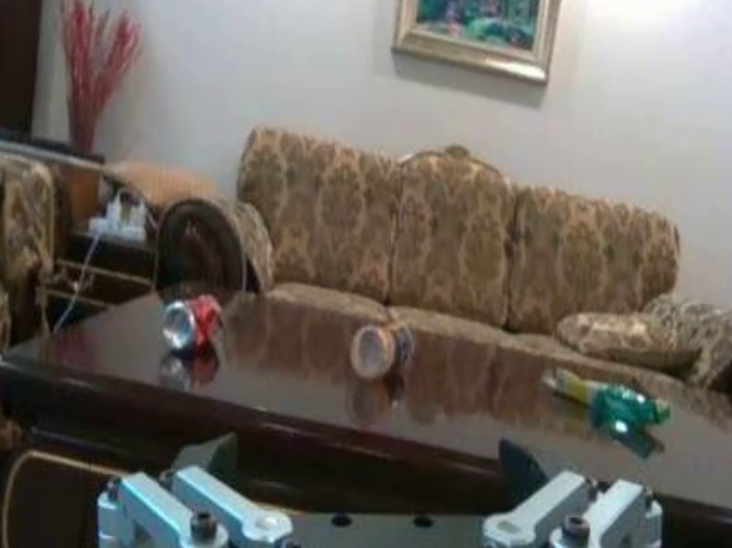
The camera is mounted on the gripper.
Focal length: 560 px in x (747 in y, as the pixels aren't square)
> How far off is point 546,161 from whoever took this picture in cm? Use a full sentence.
Seen from the camera, point 546,161 lies at a depth of 287 cm.
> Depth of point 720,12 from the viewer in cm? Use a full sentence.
The distance from the camera to point 720,12 is 284 cm.
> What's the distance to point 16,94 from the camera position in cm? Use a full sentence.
The distance from the camera to point 16,94 is 263 cm.
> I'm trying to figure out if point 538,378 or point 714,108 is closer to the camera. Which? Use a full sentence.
Of point 538,378 and point 714,108, the camera is closer to point 538,378.
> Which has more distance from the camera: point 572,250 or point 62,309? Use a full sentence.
As for point 62,309 and point 572,250, the farther away is point 572,250.
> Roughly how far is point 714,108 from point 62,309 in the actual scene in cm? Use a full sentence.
Point 62,309 lies at a distance from point 714,108 of about 310 cm.
